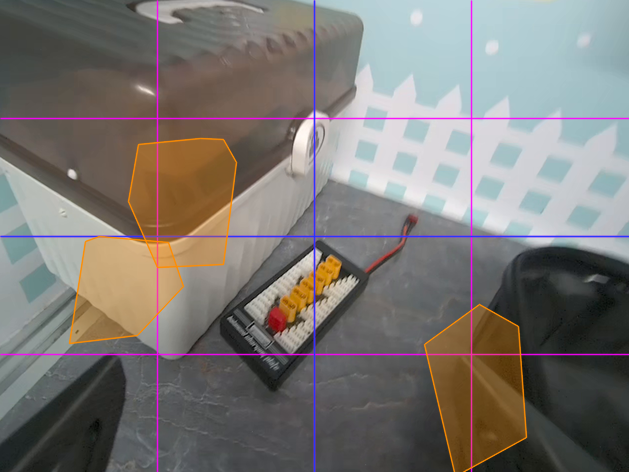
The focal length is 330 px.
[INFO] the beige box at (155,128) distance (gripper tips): 12 cm
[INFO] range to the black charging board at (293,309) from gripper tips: 20 cm
